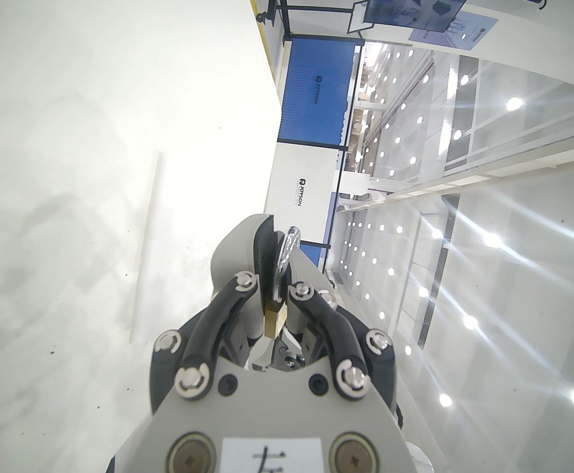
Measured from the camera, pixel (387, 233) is 6.231 m away.
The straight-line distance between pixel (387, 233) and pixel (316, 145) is 4.447 m.
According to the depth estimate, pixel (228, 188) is 0.375 m from the camera.
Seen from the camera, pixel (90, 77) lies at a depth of 0.122 m.
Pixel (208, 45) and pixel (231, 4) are 0.082 m apart.
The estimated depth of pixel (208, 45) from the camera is 0.228 m.
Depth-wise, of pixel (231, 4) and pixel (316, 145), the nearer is pixel (231, 4).
